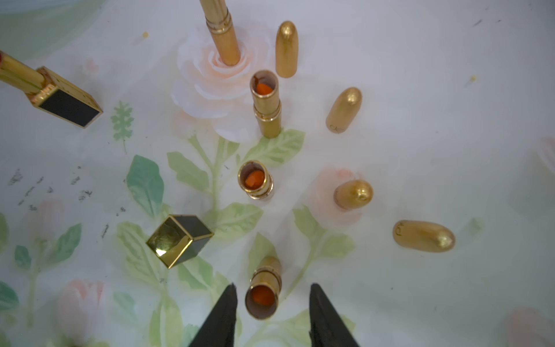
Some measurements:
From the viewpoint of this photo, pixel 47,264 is 6 in away.
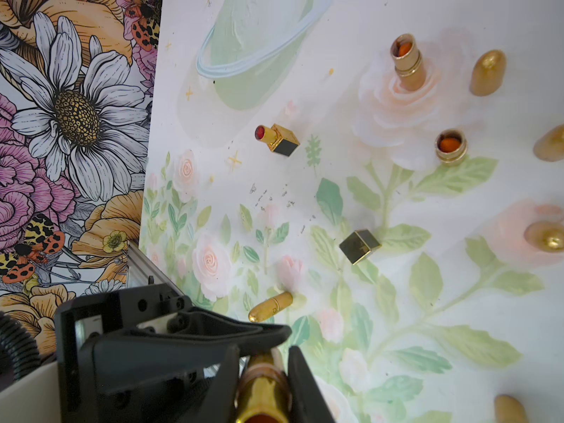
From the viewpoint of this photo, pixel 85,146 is 20 in away.
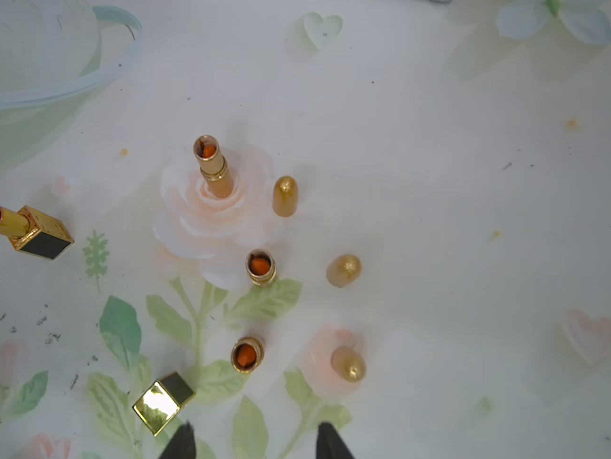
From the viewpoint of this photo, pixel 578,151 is 11 in away.
